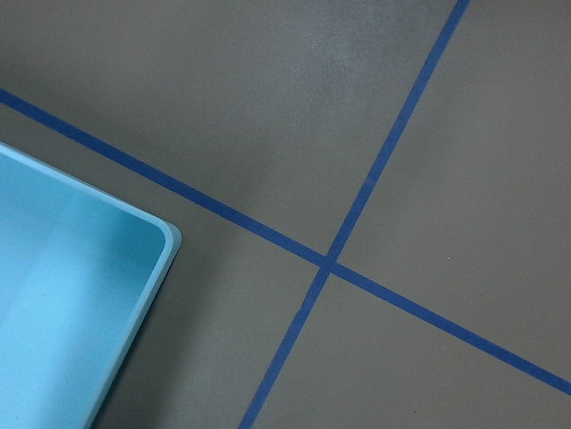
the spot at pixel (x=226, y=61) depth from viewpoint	34.4 centimeters.
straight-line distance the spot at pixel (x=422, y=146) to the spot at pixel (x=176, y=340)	26.5 centimeters.
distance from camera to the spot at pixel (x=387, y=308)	35.3 centimeters.
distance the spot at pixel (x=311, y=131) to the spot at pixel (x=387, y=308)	16.5 centimeters.
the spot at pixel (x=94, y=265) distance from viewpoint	33.1 centimeters.
